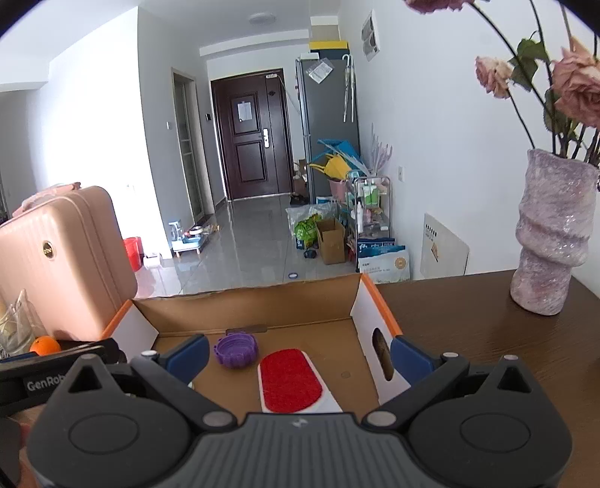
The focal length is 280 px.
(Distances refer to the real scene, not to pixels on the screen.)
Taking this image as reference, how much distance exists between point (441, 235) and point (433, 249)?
0.097 meters

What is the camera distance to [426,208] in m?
1.250

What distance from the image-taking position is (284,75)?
3.522 meters

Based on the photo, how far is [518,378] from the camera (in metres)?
0.063

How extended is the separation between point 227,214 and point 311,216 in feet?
5.855

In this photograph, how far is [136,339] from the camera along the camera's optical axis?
0.318m

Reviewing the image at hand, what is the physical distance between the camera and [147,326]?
0.350 metres

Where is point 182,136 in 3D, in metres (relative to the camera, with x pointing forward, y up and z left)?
(2.988, 1.695, 1.480)

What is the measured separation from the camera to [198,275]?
2291 mm

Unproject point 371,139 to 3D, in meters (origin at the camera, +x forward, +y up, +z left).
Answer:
(2.052, 1.080, -0.579)

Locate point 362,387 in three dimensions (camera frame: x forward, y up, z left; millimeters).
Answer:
(270, -121, -64)

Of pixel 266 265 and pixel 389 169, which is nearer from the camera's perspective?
pixel 389 169

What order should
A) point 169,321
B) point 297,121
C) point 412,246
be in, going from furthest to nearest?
point 297,121, point 412,246, point 169,321

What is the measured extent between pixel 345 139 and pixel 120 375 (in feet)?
9.337

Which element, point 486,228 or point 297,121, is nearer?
point 486,228

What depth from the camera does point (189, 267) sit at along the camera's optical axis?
2.447 meters

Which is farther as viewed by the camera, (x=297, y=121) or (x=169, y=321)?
(x=297, y=121)

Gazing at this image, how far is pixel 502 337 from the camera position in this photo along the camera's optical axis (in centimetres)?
29.4

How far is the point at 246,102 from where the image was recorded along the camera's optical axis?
12.290ft

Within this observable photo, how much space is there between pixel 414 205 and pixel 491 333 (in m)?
1.229

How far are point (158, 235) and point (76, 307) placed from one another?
8.092ft

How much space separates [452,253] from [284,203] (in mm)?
3240

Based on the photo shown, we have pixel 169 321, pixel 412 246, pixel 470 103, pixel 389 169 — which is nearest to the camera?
pixel 169 321
